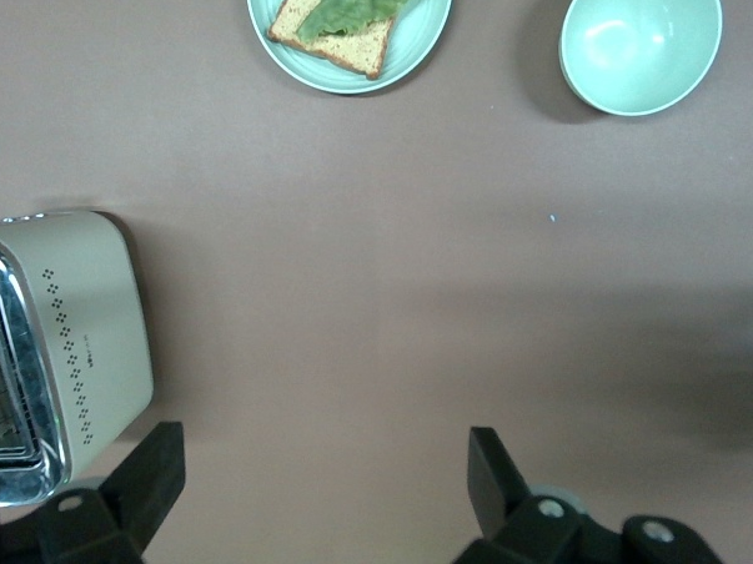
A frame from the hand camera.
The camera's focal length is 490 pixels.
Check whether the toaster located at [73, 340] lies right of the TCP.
no
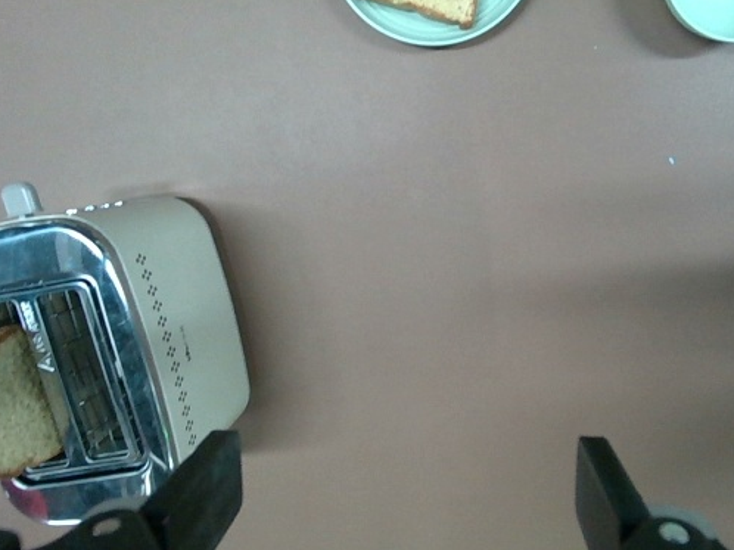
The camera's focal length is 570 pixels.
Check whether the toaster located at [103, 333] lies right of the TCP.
no
